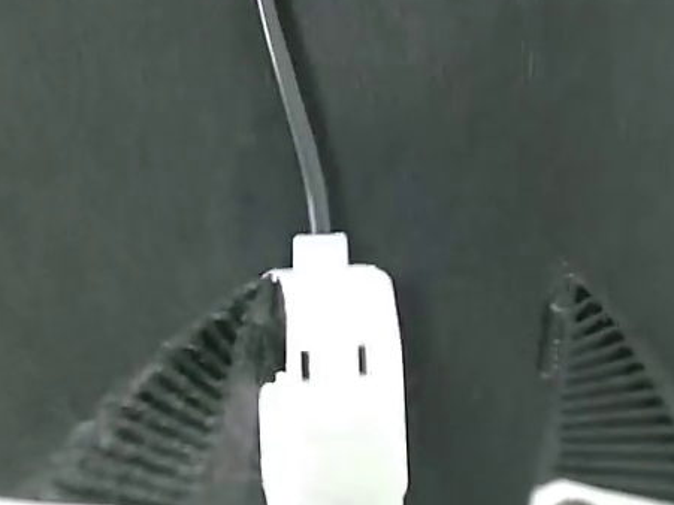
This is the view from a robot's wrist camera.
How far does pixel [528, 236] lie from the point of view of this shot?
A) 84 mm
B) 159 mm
B) 159 mm
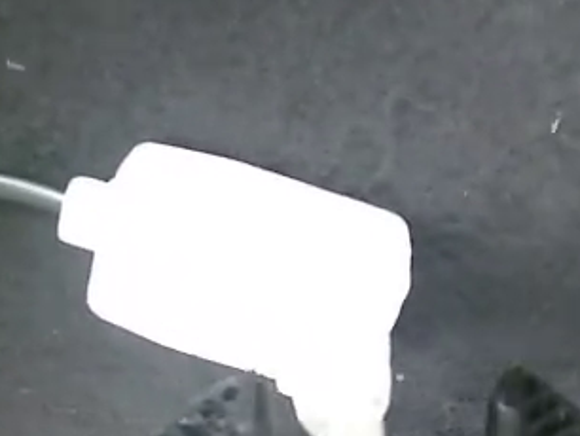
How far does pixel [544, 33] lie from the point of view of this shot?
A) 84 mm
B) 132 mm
B) 132 mm
